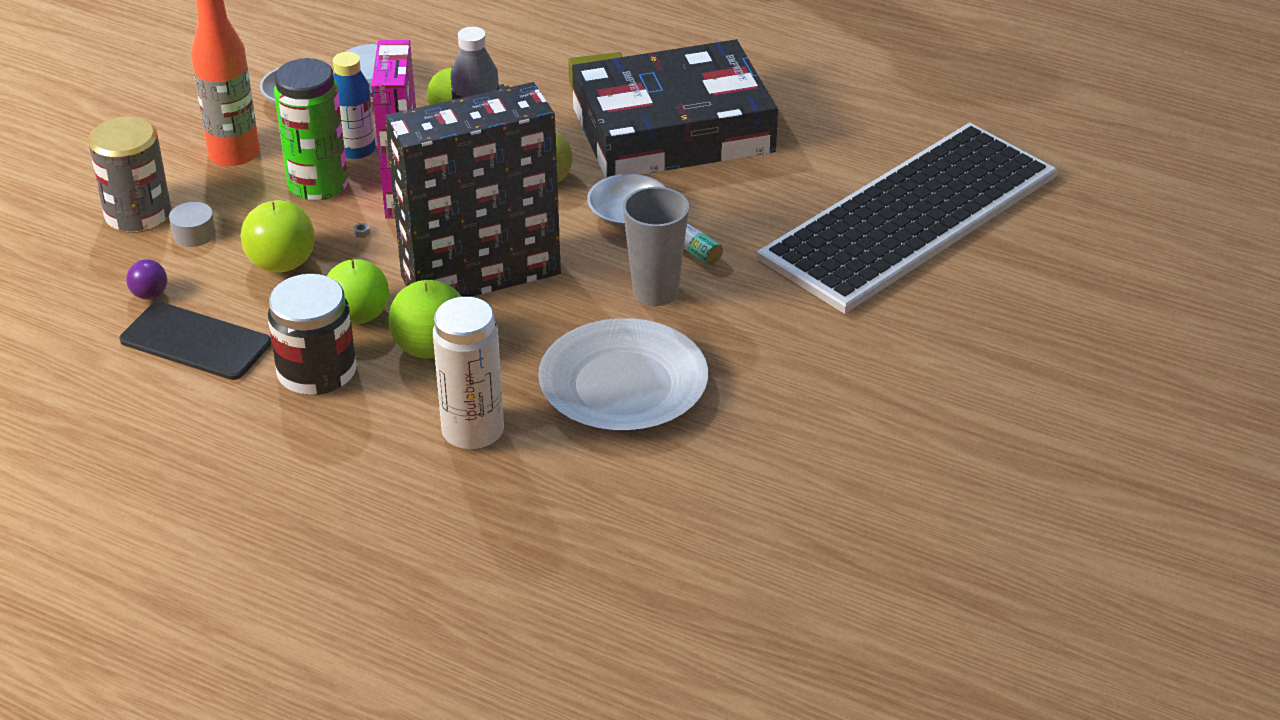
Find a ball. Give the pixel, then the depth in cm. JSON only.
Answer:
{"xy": [146, 279], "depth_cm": 219.6}

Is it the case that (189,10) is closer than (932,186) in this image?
No

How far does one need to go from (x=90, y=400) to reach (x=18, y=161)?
1.469 feet

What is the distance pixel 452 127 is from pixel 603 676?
600 millimetres

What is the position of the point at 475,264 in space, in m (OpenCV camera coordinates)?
(-0.174, -0.101, 2.200)

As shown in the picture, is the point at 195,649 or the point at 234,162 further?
the point at 234,162

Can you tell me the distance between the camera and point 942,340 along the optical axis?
216.9cm

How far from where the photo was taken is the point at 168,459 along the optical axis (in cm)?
203.8

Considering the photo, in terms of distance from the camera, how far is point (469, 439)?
2.030m

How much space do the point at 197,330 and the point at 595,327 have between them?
1.363ft

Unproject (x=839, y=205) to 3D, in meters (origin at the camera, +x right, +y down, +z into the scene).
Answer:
(0.222, -0.172, 2.324)

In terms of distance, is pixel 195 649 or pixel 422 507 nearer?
pixel 195 649

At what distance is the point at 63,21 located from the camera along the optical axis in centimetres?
265.1

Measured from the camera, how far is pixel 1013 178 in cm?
235.6

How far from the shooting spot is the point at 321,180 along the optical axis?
7.659ft

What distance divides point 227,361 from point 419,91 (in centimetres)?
53.2

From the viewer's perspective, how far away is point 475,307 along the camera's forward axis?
1.975 meters

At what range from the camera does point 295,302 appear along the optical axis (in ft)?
6.765
